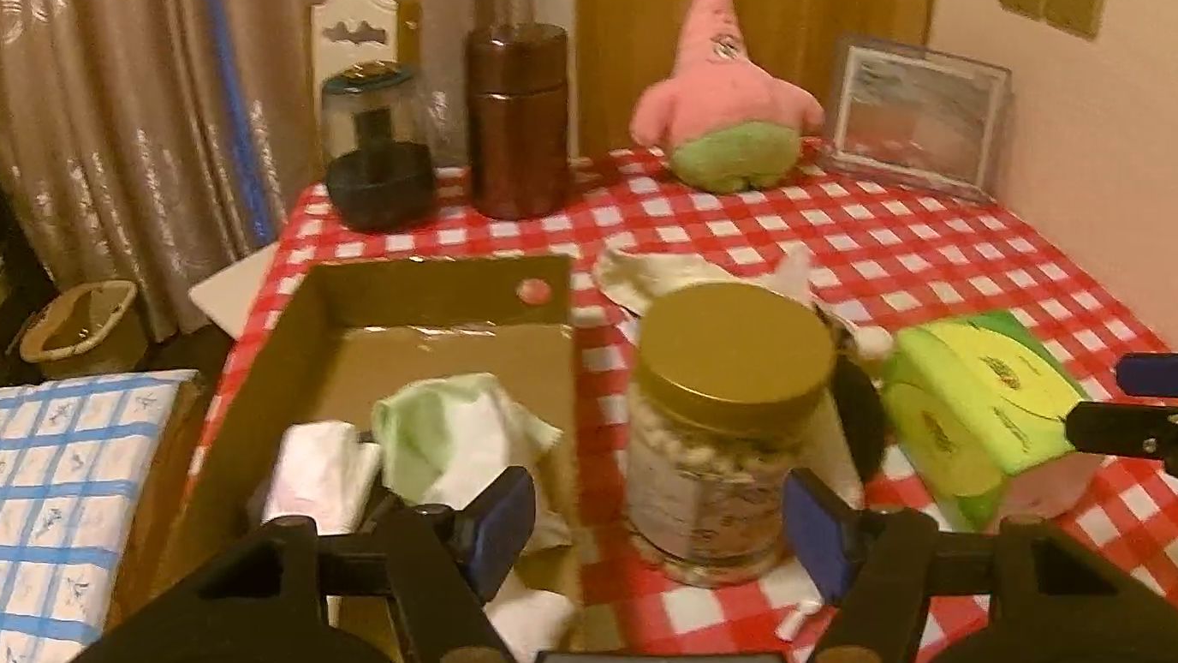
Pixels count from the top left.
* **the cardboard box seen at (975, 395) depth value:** 32.8 cm
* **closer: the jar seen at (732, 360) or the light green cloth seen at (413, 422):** the jar
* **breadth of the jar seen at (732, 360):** 8.0 cm
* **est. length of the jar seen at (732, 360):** 16.0 cm
